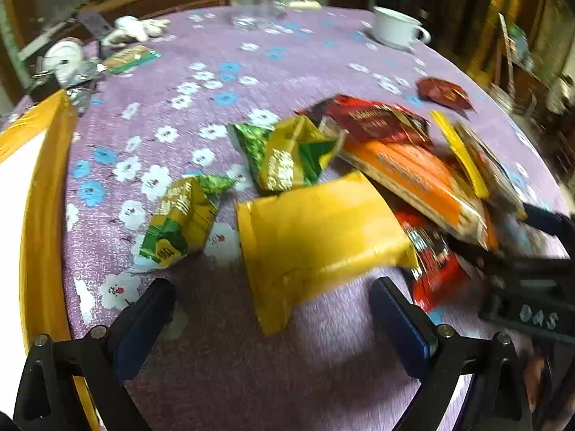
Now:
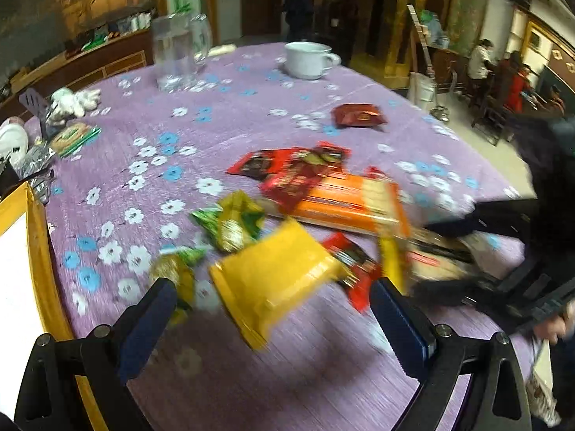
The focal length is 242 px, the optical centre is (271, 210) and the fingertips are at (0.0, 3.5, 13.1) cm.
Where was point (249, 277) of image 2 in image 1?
[286, 230]
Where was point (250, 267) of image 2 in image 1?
[292, 217]
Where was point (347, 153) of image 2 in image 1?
[429, 126]
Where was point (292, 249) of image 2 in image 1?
[355, 205]
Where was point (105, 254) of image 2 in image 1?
[121, 169]
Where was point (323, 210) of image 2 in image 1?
[402, 165]
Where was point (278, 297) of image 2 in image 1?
[317, 267]
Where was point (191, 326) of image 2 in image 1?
[188, 277]
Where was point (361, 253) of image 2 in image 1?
[436, 237]
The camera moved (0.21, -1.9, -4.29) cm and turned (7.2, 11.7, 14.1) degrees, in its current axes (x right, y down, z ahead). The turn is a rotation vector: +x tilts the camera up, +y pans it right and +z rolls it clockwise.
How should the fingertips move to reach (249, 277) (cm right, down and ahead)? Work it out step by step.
Same point in image 1: (286, 230)
Lens distortion: too large to triangulate
Estimated depth ≈ 14.5 cm
Right of the camera ≈ -1.4 cm
Down from the camera ≈ 4.2 cm
From the fingertips = (right, down, depth) − fingertips = (-1.4, 4.2, 14.5) − (0.0, 3.5, 13.1) = (-1.4, 0.7, 1.4) cm
Would the fingertips close on that exact spot? maybe
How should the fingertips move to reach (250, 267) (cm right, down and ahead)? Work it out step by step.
Same point in image 1: (292, 217)
Lens distortion: too large to triangulate
Estimated depth ≈ 14.9 cm
Right of the camera = (x − centre x) × depth ÷ focal length = (250 − 271) × 14.9 ÷ 242 = -1.3 cm
Down from the camera = (y − centre y) × depth ÷ focal length = (267 − 210) × 14.9 ÷ 242 = 3.5 cm
From the fingertips = (right, down, depth) − fingertips = (-1.3, 3.5, 14.9) − (0.0, 3.5, 13.1) = (-1.3, 0.0, 1.8) cm
Would the fingertips close on that exact spot? no
